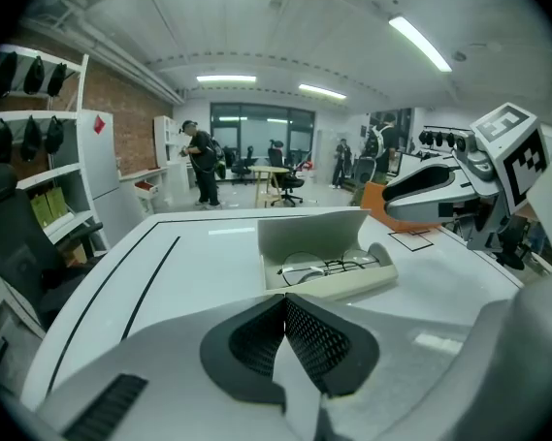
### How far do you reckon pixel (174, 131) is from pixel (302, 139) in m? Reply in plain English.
3.9 m or so.

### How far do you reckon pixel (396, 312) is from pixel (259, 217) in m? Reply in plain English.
0.3 m or so.

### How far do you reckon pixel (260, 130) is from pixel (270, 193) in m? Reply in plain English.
3.2 m or so.

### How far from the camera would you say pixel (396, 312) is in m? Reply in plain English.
Roughly 0.1 m from the viewpoint.

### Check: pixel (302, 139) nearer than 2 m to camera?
No

